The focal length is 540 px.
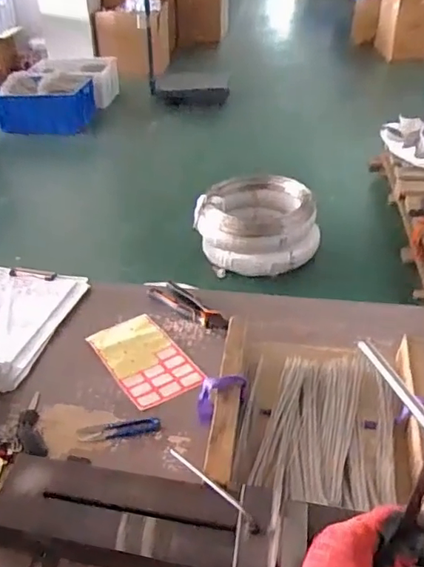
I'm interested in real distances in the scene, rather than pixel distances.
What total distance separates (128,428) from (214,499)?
188mm

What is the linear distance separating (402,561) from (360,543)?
0.144 ft

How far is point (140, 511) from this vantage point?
552 millimetres

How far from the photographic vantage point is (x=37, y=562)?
1.789ft

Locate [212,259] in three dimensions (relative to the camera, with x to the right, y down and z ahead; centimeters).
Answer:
(-0.6, -7.7, 202.4)

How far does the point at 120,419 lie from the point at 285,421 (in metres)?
0.223

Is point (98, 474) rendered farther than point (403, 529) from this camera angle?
Yes

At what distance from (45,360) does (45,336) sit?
50mm

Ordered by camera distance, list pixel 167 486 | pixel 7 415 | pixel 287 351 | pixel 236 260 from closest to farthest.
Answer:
pixel 167 486 → pixel 7 415 → pixel 287 351 → pixel 236 260

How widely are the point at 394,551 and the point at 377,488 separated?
17.5cm

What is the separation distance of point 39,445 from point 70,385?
116mm

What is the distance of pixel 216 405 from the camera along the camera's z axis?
67.0cm

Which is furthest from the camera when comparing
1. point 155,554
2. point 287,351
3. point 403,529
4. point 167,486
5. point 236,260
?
point 236,260

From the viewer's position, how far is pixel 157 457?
2.183ft

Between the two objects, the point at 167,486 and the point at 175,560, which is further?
the point at 167,486

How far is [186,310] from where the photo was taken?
2.926 feet

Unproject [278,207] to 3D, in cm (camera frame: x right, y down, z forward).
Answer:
(22.9, -26.1, 205.0)

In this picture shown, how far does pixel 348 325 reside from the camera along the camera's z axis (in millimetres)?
894

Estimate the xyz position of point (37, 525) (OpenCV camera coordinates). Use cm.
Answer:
(-19.6, 27.3, 55.5)

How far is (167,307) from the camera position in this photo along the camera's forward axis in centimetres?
89.8

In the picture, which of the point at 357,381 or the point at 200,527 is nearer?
the point at 200,527

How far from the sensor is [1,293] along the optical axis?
0.926 m

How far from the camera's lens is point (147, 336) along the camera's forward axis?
84.8 centimetres
